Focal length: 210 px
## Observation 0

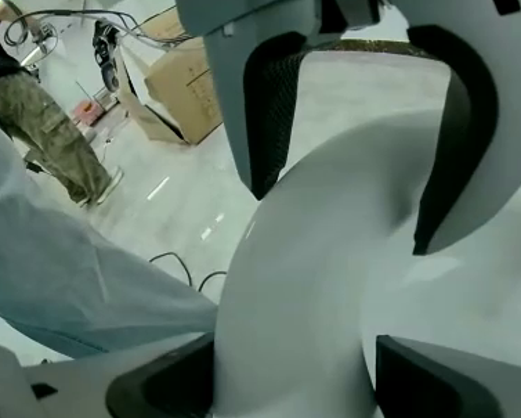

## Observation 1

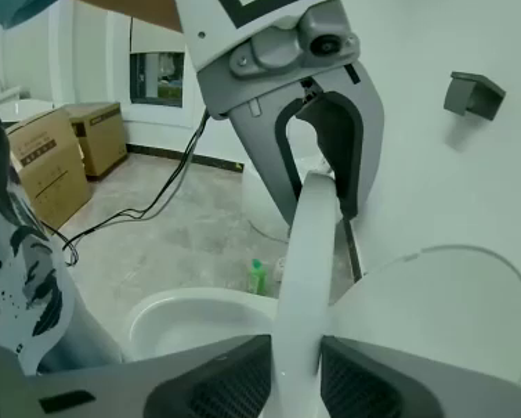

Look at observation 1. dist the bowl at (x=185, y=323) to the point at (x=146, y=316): 107 millimeters.
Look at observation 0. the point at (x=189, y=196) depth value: 999 millimeters.
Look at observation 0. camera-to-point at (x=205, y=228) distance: 828 millimeters.
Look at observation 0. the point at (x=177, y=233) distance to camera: 889 millimeters.
